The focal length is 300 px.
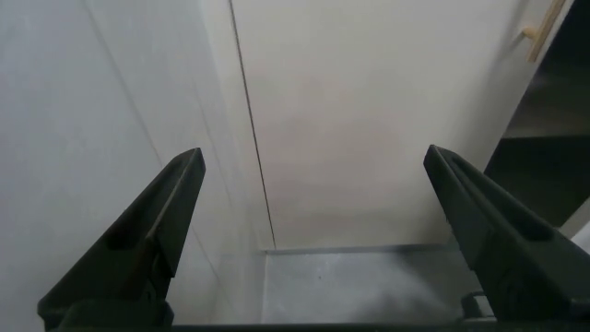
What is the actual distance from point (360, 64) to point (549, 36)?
0.738ft

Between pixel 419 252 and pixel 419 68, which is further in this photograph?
pixel 419 252

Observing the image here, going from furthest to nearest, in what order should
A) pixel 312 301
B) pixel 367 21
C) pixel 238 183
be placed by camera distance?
1. pixel 312 301
2. pixel 238 183
3. pixel 367 21

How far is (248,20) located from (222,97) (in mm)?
106

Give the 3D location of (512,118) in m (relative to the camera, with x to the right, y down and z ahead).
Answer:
(0.323, -0.074, 0.436)

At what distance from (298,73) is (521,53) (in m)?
0.280

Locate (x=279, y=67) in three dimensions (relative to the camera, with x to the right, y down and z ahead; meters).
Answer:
(-0.018, -0.127, 0.376)

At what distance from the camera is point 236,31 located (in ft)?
1.133

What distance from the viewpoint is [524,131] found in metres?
0.453

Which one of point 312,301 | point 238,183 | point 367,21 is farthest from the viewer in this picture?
point 312,301

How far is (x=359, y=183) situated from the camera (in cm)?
52.3

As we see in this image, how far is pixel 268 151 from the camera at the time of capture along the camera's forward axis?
0.473 m

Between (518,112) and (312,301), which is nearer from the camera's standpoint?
(518,112)

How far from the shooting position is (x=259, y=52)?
0.361 m

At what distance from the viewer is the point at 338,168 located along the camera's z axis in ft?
1.640

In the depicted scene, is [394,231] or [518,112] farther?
[394,231]

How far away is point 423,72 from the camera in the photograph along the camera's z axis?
38.5 cm

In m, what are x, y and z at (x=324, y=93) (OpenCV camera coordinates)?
(0.041, -0.101, 0.402)

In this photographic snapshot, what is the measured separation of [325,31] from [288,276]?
22.40 inches

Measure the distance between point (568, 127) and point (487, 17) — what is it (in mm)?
248

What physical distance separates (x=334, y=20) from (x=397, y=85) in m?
0.124

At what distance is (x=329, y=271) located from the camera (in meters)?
0.731

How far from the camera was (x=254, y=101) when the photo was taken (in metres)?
0.409
